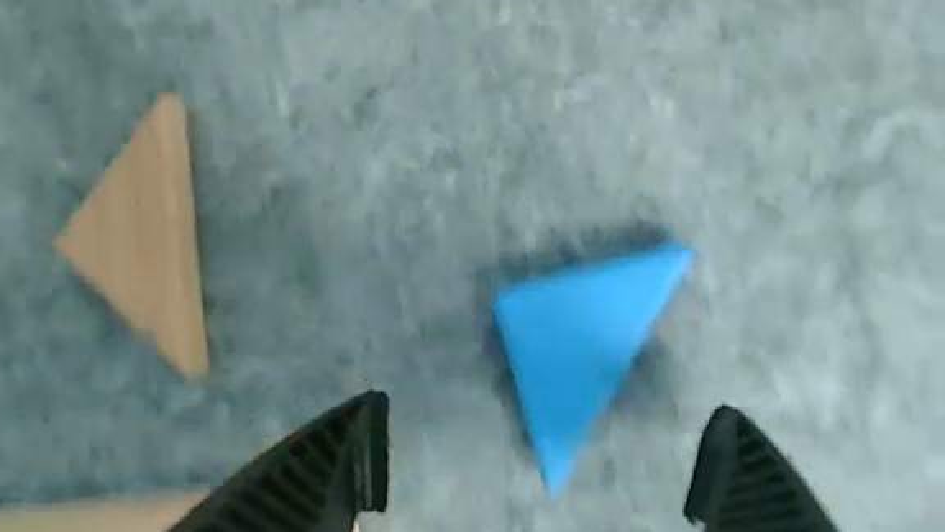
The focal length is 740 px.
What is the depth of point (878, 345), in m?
0.13
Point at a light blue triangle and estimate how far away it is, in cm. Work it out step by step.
Position in the image: (586, 335)
Endpoints: (495, 298), (626, 374)
Apparent size = sqrt((626 - 495)^2 + (374 - 298)^2) = 151 px
Real size ≈ 2.5 cm
Depth = focal length * real size / apparent size = 740 * 2.5 / 151 = 12.3 cm
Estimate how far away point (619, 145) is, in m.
0.13
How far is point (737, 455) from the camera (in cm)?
10.3
